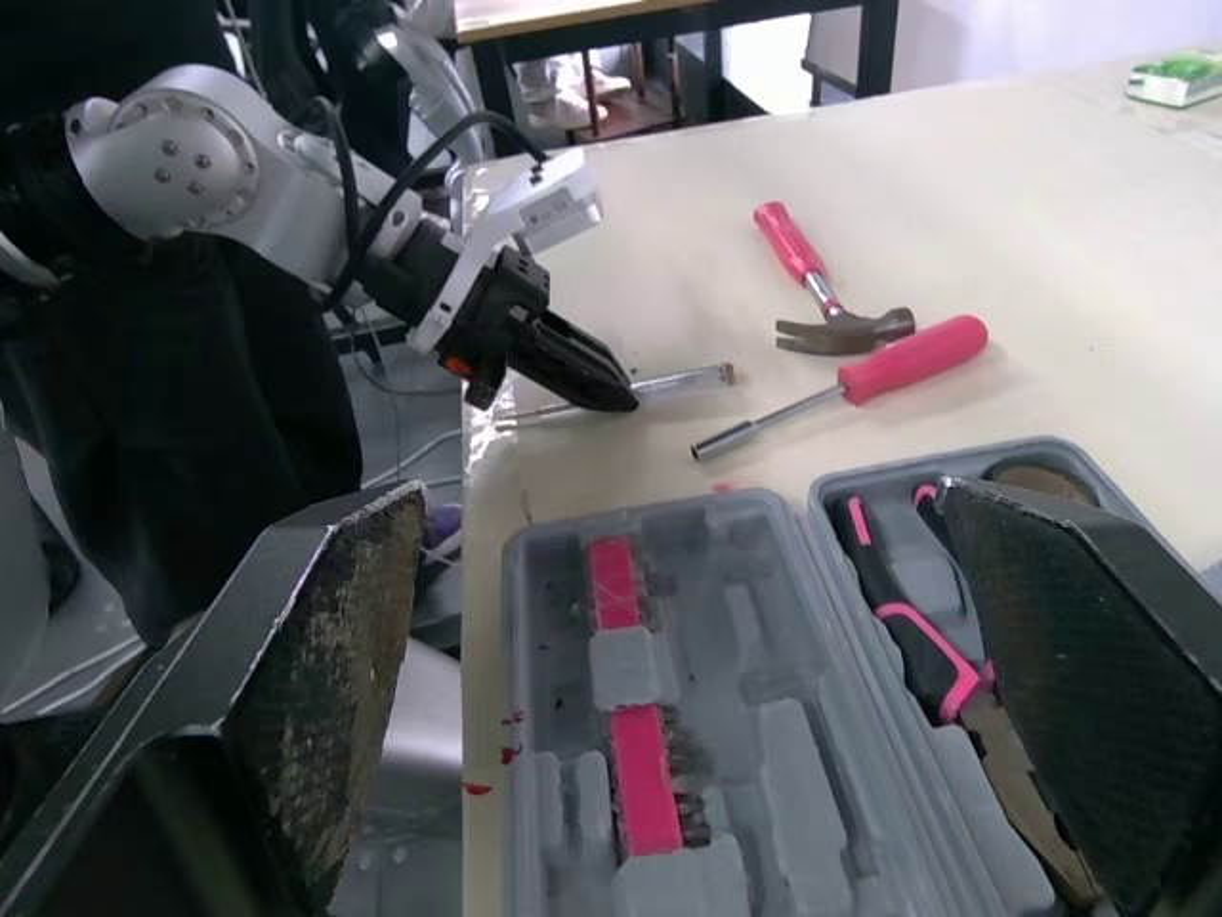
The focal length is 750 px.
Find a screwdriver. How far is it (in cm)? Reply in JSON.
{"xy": [957, 339], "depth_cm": 36.9}
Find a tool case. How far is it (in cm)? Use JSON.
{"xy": [846, 807], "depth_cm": 22.1}
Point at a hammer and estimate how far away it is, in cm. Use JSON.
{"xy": [846, 333], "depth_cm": 39.3}
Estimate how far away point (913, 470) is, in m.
0.305
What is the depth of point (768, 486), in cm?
33.9
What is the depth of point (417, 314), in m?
0.355
